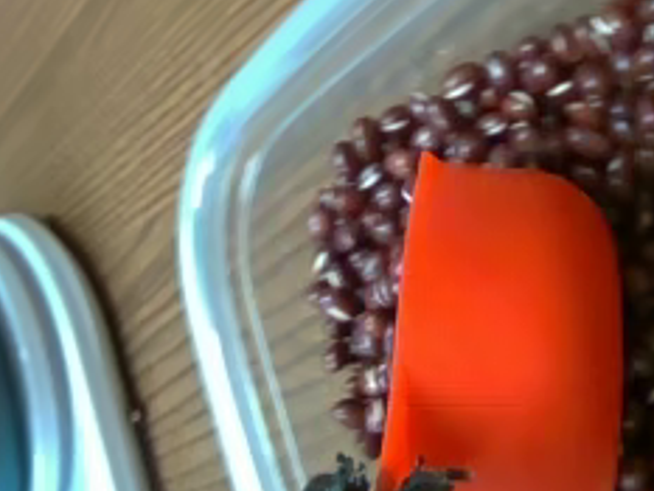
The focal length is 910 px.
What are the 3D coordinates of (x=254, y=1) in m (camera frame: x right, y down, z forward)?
(-0.022, -0.076, 0.283)

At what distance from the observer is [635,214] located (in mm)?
155

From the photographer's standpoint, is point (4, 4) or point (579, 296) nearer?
point (579, 296)

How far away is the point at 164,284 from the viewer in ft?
1.137

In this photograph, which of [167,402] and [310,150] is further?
[167,402]

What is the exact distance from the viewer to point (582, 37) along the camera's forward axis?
15.0 cm

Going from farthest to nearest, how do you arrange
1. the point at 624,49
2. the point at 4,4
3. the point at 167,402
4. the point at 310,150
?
the point at 4,4
the point at 167,402
the point at 310,150
the point at 624,49

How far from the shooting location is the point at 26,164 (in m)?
0.438

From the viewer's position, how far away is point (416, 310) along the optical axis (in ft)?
0.386

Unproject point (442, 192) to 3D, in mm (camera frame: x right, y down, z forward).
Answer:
(17, -8, 130)

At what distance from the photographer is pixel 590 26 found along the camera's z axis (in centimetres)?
14.8

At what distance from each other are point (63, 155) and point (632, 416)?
305 millimetres

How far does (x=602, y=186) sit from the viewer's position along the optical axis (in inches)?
6.14

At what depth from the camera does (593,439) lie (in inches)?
4.69

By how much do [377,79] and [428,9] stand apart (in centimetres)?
2.1

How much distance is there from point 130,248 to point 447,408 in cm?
26.8

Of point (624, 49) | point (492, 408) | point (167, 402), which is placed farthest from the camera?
point (167, 402)

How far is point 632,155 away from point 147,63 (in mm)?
228

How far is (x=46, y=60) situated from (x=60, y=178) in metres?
0.053

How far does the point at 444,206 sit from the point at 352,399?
0.071 m

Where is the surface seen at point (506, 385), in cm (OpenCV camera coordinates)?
(2.3, 1.8, 11.6)

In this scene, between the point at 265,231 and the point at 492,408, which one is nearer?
the point at 492,408

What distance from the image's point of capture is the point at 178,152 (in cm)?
32.9
